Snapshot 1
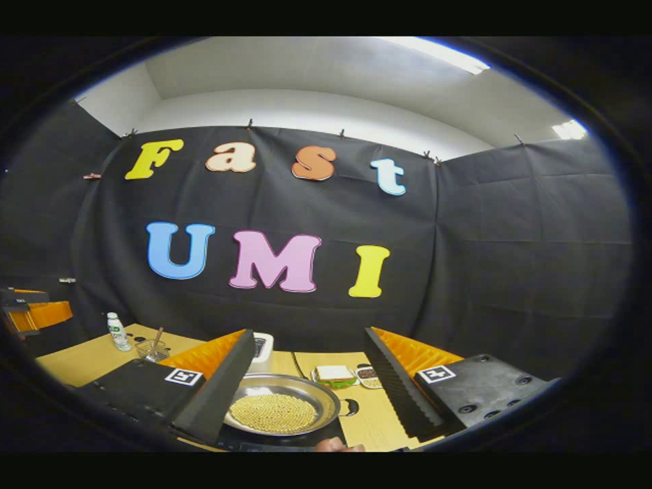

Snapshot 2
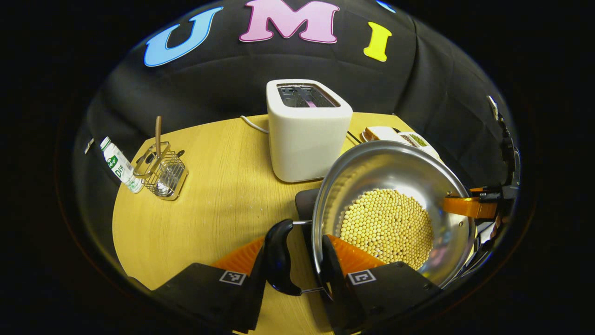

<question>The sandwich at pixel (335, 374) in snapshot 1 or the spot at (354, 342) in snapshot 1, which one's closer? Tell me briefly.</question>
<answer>The sandwich at pixel (335, 374) in snapshot 1 is the nearer one.</answer>
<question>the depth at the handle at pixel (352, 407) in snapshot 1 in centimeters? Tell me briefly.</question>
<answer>Looks like 36.0 cm.</answer>
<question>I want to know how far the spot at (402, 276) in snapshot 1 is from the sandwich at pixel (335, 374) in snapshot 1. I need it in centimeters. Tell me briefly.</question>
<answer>Close to 55.9 cm.</answer>
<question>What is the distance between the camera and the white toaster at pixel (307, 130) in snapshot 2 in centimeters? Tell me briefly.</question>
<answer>The depth is 20.3 cm.</answer>
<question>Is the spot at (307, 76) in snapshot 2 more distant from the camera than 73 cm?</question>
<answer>no</answer>
